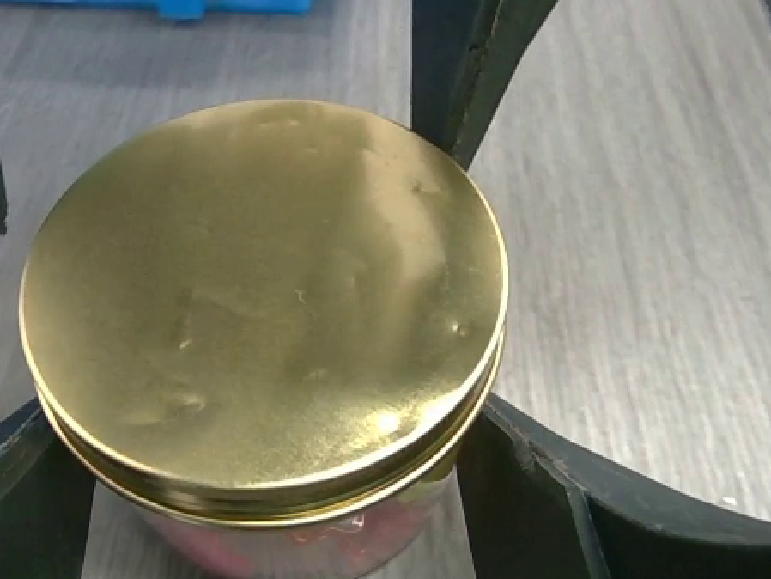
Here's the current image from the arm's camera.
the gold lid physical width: 0.08 m
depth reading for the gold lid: 0.11 m
